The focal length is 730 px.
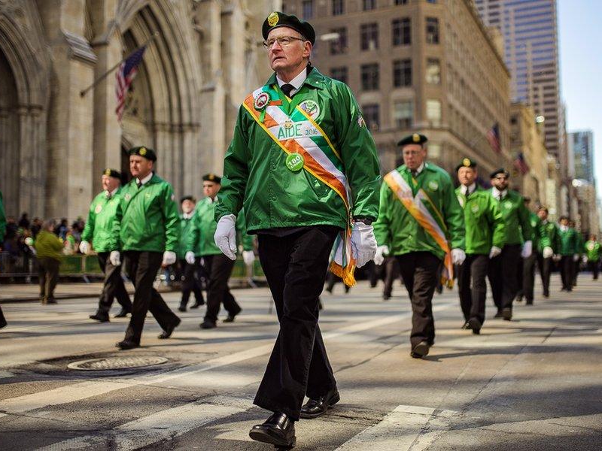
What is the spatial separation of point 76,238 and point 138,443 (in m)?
20.2

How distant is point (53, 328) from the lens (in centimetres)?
963

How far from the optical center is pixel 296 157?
398 centimetres

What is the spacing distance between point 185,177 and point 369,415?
32882 millimetres

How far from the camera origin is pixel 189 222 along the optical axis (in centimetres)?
1359

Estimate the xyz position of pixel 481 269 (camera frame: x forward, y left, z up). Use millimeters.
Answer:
(9583, -2392, -582)

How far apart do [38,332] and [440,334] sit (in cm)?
497

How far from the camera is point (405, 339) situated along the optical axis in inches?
325

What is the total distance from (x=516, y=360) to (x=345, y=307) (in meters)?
7.19

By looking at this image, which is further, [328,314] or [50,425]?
[328,314]

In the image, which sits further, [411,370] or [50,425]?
[411,370]

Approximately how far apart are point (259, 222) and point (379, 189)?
70cm

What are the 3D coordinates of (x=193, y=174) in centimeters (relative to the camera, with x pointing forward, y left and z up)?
(3688, 543, 261)

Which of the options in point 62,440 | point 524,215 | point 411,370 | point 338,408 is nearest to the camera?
point 62,440

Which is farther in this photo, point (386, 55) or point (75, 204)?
point (386, 55)

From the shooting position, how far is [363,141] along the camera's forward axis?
4.13 m

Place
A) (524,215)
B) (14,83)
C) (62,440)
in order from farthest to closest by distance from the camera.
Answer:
(14,83)
(524,215)
(62,440)

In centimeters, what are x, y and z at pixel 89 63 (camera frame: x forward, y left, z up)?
(2687, 780, 597)

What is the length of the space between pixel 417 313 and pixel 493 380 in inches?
53.2

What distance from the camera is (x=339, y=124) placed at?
4111mm

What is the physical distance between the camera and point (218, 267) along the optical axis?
10209 millimetres

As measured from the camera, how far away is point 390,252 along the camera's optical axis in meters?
7.47

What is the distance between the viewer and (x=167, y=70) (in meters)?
35.2
